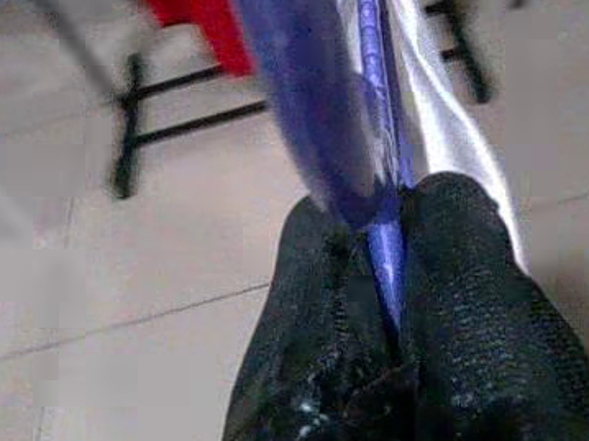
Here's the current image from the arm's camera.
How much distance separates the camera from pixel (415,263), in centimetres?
~7.2 cm.
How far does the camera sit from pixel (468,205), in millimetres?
~78 mm.
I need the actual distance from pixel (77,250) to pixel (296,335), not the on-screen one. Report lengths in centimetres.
~111.6 cm.
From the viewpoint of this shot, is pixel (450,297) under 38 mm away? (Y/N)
N.
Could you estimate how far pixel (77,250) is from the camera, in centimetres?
~112.2 cm.
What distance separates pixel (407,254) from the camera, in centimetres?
~7.5 cm.
